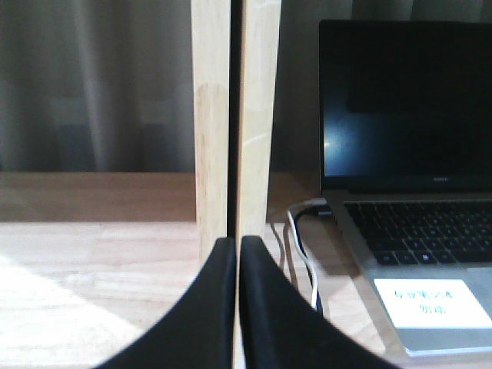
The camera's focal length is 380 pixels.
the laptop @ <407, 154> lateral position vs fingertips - Right: 22 cm.
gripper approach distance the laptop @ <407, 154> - 34 cm.
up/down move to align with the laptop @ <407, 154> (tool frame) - Down: 9 cm.
